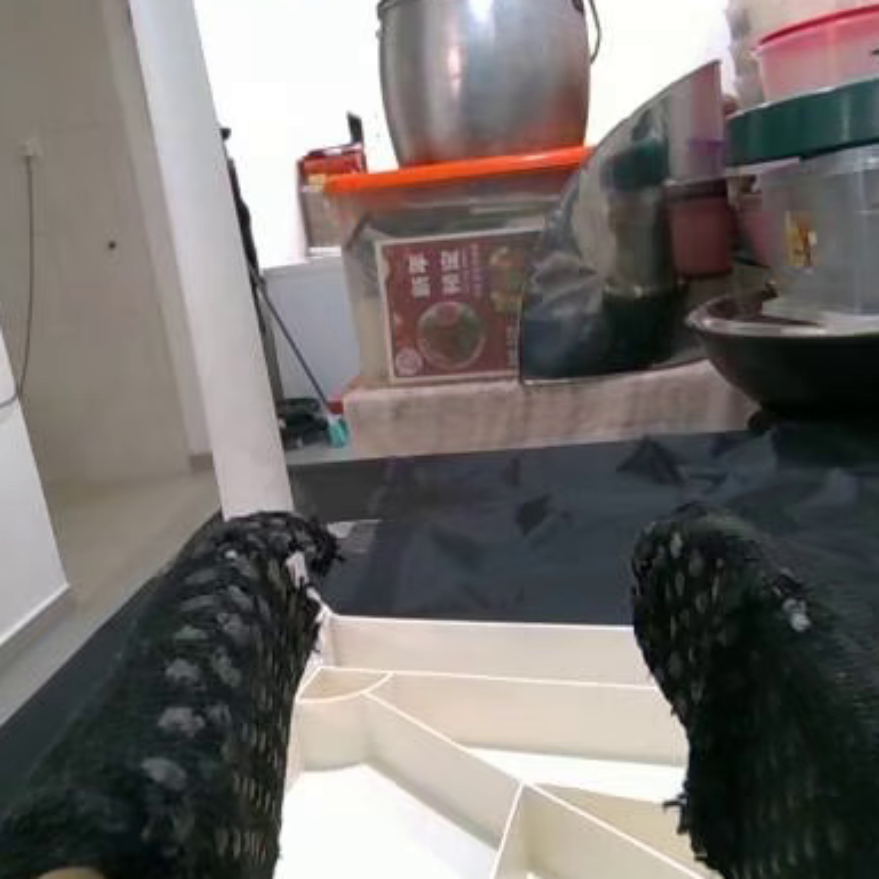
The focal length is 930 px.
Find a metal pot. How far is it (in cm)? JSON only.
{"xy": [484, 40], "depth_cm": 105.9}
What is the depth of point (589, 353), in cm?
108.2
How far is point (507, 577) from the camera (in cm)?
55.3
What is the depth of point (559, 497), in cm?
66.9
